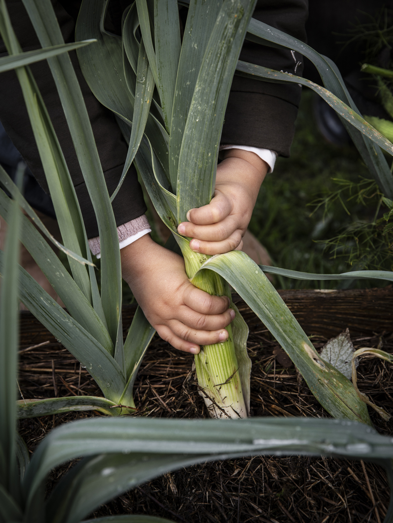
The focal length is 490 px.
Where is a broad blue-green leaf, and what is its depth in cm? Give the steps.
Position in the image: (289, 335)
Edges: (225, 255), (369, 423)
Apparent span = √((369 − 225)² + (423 − 255)²) = 221 px
Real span ≈ 15.3 cm
Depth = focal length × real span / apparent span = 490 × 15.3 / 221 = 33.9 cm
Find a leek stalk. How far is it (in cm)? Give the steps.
Position in the image: (217, 354)
Edges: (188, 241), (229, 417)
Apparent span = √((229 − 188)² + (417 − 241)²) = 181 px
Real span ≈ 14.5 cm
Depth = focal length × real span / apparent span = 490 × 14.5 / 181 = 39.3 cm
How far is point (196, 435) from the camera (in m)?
0.22
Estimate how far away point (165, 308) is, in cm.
40.4
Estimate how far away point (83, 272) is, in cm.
36.8
